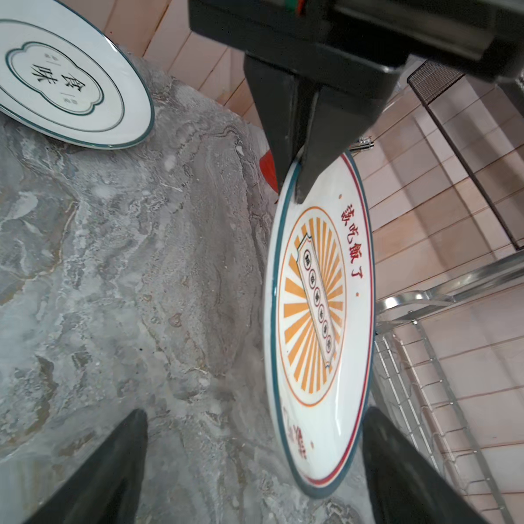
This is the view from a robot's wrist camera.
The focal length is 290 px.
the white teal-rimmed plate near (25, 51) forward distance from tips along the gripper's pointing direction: 300 millimeters
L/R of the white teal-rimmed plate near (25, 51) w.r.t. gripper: left
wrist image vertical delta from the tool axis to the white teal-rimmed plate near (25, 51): up: 128 millimeters
